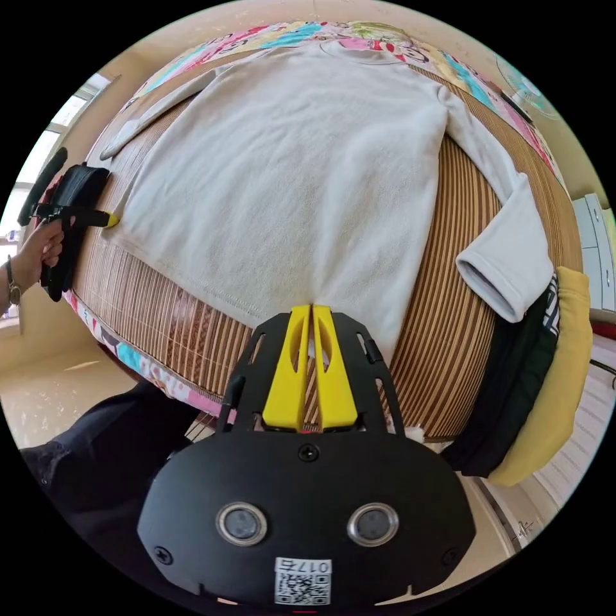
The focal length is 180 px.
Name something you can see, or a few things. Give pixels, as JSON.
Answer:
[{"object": "shirt", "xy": [301, 173]}, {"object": "patterned quilt", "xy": [385, 38]}]

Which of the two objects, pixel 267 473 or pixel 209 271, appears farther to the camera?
pixel 209 271

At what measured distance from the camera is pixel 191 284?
0.655 feet

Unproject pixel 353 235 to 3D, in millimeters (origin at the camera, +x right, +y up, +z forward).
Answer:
(49, 87, 184)

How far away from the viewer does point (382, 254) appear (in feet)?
0.601

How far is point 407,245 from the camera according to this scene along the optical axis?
0.180m

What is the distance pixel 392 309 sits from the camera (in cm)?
18.9

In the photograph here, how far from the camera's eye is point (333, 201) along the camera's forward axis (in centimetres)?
17.7

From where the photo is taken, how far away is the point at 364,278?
0.620 feet

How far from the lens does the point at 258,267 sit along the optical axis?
7.39 inches

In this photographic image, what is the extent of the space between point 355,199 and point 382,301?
4.63 inches

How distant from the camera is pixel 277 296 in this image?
191mm

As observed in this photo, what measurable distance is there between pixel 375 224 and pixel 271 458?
0.217 m

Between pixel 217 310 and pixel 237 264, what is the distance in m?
0.062

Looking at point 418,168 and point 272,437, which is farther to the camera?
point 418,168

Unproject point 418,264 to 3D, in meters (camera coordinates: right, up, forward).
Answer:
(0.129, 0.058, 0.184)

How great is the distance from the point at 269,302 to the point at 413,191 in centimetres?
22.6

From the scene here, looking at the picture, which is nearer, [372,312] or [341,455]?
[341,455]
